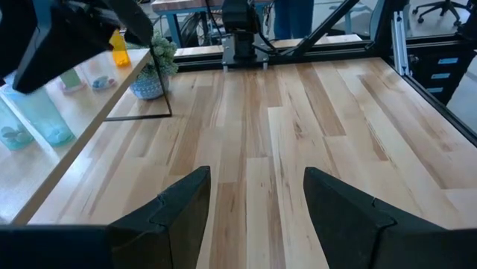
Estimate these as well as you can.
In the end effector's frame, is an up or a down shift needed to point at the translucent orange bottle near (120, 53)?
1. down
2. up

2. up

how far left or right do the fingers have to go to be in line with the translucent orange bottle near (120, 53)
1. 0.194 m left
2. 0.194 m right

1. 0.194 m left

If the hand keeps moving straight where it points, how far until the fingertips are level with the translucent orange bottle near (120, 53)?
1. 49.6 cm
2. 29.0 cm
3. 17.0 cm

2. 29.0 cm

